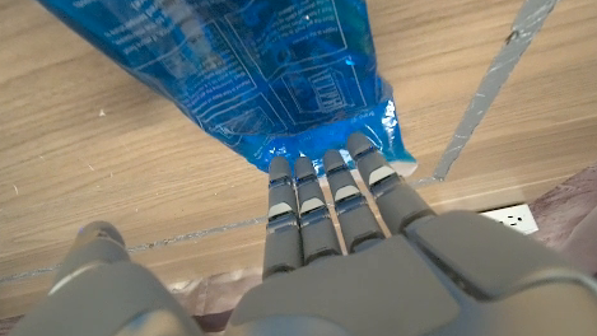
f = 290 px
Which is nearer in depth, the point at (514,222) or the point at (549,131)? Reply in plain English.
Pretty sure it's the point at (549,131).
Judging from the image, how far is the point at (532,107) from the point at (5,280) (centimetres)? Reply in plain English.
Straight line: 67.8 centimetres.
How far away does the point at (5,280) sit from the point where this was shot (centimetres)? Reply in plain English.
The depth is 41.6 centimetres.
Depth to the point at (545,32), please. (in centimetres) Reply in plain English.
Approximately 16.6 centimetres.
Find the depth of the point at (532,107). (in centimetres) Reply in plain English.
The depth is 23.0 centimetres.
